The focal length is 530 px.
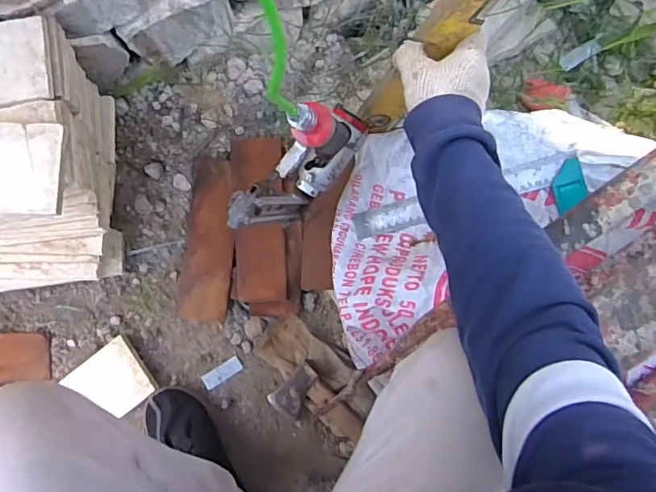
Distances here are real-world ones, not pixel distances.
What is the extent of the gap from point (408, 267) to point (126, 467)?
396 mm

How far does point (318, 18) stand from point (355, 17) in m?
0.06

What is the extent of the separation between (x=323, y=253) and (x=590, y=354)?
0.47 m

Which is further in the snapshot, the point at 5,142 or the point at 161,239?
the point at 161,239

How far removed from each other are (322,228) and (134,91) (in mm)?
361

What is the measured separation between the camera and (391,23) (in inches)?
33.07

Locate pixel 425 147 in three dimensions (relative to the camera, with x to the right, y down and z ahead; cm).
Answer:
(9.8, -10.0, 53.8)

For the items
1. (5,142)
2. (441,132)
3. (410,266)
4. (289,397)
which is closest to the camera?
(441,132)

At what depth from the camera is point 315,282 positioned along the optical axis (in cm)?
80.9

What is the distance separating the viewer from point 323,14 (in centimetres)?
83.9

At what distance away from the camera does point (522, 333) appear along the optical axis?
1.310ft

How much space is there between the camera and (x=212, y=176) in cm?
82.4

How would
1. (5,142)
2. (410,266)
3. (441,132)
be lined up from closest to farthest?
(441,132) < (5,142) < (410,266)

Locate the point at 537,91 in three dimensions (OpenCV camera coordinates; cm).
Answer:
(30.9, -22.9, 78.5)

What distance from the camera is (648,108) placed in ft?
2.44

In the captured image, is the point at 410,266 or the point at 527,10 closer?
the point at 410,266

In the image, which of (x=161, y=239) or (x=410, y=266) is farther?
(x=161, y=239)

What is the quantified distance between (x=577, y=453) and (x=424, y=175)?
1.019 ft

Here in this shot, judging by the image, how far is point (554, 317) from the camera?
39.5cm

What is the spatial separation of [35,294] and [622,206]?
82.2cm

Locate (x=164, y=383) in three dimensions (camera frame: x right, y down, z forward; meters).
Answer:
(-0.245, 0.205, 0.796)

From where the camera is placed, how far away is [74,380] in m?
0.77

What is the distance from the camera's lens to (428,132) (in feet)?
1.76
